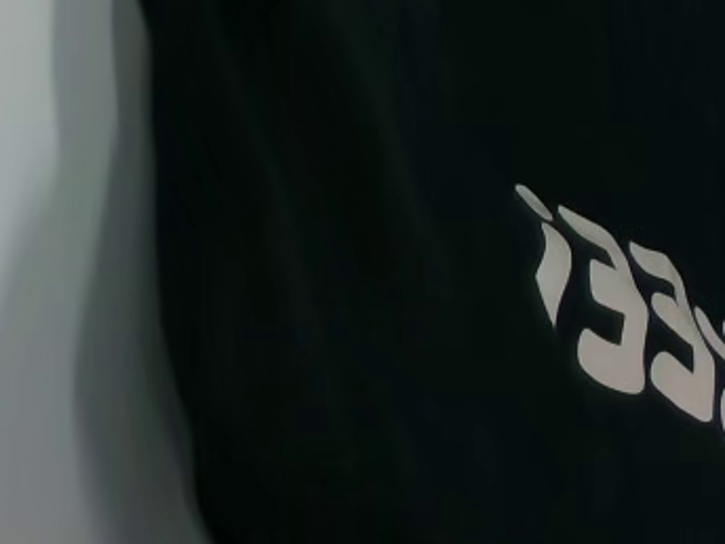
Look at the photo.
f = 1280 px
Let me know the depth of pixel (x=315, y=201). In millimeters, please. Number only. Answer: 239
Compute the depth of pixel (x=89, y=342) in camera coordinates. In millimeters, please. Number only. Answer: 211
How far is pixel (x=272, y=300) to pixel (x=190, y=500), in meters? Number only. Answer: 0.037
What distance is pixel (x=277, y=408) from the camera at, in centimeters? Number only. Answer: 21.1
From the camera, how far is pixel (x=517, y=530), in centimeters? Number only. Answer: 28.3
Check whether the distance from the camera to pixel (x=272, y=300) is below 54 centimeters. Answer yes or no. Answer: Yes.
